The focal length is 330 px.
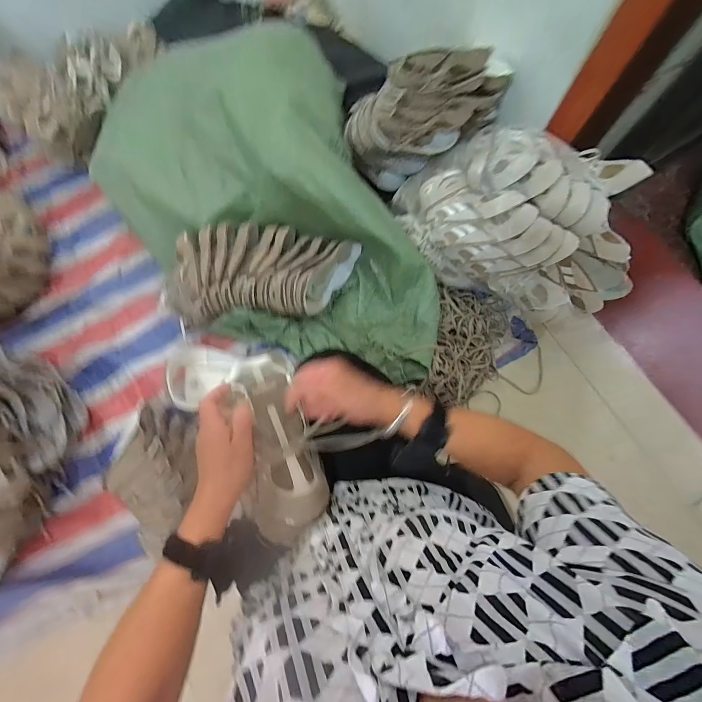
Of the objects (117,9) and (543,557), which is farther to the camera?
(117,9)

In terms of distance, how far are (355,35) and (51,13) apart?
1.051 m

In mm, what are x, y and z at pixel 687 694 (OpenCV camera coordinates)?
(145, 148, 141)

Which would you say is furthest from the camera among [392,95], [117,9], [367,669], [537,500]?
[117,9]

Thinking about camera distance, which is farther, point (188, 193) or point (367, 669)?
point (188, 193)

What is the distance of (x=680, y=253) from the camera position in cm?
103.6

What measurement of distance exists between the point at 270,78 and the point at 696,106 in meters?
0.929

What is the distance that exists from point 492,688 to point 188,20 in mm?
1828

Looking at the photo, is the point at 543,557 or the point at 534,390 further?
the point at 534,390

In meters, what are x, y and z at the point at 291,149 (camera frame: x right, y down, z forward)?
(-0.137, -0.462, 0.752)

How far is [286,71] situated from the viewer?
0.761m

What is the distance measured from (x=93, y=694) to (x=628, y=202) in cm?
149.6

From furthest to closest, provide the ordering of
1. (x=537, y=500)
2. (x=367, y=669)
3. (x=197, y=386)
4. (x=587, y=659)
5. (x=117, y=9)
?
1. (x=117, y=9)
2. (x=197, y=386)
3. (x=537, y=500)
4. (x=367, y=669)
5. (x=587, y=659)

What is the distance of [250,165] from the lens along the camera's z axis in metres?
0.784

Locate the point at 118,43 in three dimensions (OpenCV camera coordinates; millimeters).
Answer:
(-692, -915, 973)

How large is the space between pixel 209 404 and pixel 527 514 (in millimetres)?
363

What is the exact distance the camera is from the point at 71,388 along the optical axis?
34.12 inches

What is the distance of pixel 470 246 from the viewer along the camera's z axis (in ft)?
2.451

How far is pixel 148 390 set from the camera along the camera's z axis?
35.49 inches

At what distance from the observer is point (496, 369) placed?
89.4 cm

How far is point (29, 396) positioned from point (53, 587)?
0.451m

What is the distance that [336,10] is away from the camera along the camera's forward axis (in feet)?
4.076

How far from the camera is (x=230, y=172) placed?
2.711ft
